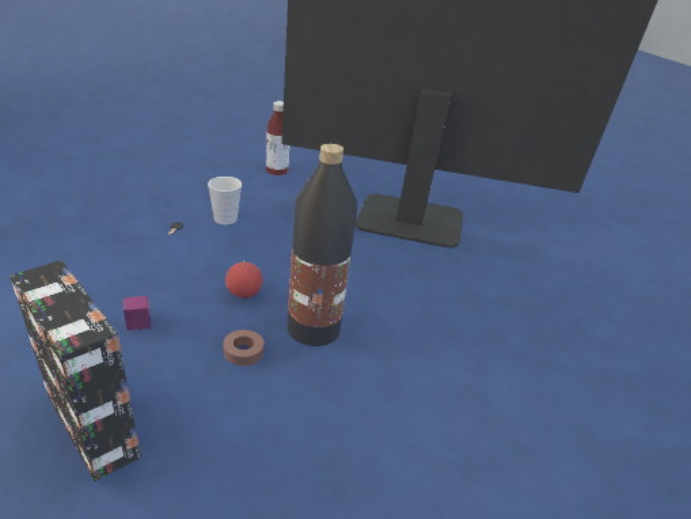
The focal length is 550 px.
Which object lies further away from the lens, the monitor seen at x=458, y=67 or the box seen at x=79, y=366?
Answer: The monitor.
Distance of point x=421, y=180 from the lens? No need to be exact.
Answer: Close to 1.17 m.
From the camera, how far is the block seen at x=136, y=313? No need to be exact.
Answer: Looks like 0.84 m.
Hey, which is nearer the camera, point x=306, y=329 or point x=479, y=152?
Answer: Going with point x=306, y=329.
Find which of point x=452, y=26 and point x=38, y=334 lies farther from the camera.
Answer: That would be point x=452, y=26.
